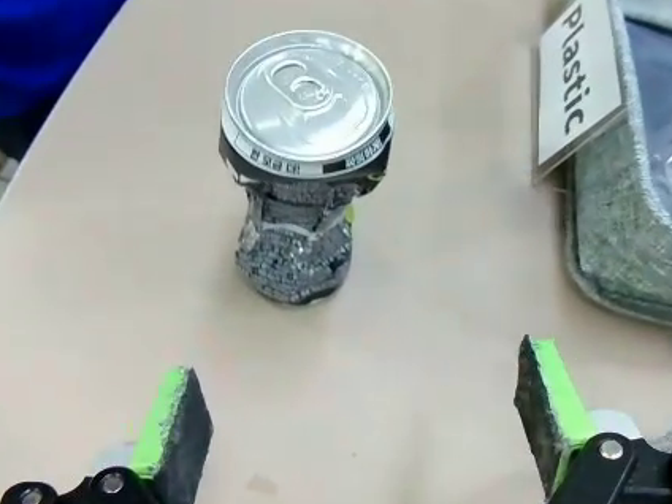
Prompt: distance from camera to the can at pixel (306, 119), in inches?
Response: Somewhere near 6.9 in.

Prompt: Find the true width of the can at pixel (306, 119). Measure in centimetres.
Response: Looks like 5.1 cm.

